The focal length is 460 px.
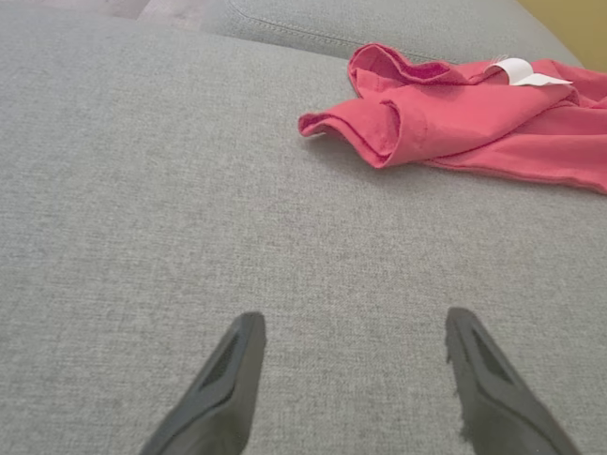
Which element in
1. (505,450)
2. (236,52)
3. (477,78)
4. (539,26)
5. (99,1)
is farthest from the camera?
(99,1)

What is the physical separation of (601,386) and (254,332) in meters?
0.154

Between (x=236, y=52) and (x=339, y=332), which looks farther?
(x=236, y=52)

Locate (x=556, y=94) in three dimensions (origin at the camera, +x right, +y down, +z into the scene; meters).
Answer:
(0.168, -0.089, 0.300)

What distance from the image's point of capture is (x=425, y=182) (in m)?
0.248

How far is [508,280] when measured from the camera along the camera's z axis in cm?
20.2

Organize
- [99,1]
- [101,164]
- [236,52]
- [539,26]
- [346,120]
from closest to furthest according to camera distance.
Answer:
[101,164] < [346,120] < [236,52] < [539,26] < [99,1]

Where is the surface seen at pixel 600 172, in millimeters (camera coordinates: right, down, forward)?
(186, -36, 273)

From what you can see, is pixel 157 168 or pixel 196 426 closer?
pixel 196 426

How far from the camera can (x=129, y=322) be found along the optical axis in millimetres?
161

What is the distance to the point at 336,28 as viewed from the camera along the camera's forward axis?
569 millimetres

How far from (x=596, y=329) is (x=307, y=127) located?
6.87 inches

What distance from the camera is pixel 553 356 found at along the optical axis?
0.174 meters

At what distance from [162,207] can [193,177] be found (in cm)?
2.5

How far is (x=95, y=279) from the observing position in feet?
0.567

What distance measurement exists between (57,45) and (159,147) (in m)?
0.140

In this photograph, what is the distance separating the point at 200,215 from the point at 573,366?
0.169 meters

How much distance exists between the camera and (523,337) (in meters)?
0.179

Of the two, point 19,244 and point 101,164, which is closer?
point 19,244

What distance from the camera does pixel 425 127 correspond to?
0.793 ft

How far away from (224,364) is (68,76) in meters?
0.252

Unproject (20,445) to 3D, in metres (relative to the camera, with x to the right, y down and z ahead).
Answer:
(-0.080, 0.061, 0.129)

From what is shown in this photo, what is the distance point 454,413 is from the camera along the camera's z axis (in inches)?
5.97
